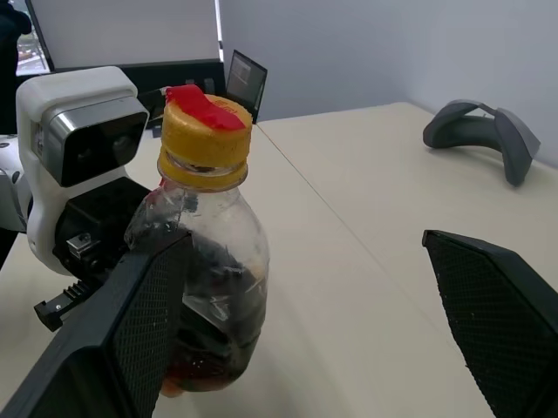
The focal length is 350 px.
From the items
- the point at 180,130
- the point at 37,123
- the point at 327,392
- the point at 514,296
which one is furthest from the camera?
the point at 327,392

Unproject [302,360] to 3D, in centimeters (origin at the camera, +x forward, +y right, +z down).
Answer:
(28.7, 2.5, 12.8)

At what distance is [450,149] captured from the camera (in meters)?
0.615

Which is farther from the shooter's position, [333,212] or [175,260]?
[333,212]

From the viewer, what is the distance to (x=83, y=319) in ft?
0.197

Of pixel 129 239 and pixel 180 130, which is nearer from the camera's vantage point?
pixel 180 130

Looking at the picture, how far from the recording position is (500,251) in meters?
0.076

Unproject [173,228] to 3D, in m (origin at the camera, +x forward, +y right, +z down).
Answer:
(0.112, -0.032, 0.006)

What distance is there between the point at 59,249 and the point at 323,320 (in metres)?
0.228

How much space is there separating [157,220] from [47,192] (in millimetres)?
83

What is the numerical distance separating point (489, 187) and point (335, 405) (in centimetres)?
41.4

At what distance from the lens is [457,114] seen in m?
0.579

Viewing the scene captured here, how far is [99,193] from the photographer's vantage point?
6.92 inches

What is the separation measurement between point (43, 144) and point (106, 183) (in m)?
0.043

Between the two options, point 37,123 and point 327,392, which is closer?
point 37,123

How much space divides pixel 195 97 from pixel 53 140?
0.072 metres

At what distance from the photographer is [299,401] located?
0.260 m

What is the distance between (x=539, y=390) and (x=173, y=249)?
3.15 inches

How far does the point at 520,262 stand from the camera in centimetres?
7.2

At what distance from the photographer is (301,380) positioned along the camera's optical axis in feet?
0.896

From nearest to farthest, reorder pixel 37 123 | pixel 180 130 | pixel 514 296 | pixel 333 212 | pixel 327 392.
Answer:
1. pixel 514 296
2. pixel 180 130
3. pixel 37 123
4. pixel 327 392
5. pixel 333 212

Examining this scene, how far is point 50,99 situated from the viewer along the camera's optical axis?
134 mm

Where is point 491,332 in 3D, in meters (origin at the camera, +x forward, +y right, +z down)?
(0.072, 0.046, 0.026)
